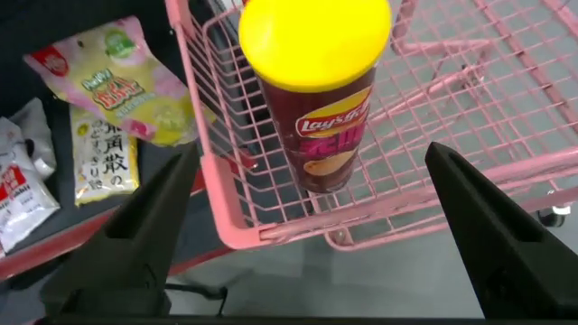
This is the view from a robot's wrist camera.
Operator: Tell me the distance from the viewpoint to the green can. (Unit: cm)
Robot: not in frame
Operator: How far does the maroon can lie from the point of view of this shot in cm?
Robot: 15.6 centimeters
Operator: Compared with the point at (x=537, y=232), is the point at (x=230, y=287) closer to the camera? True or false?
Robot: false
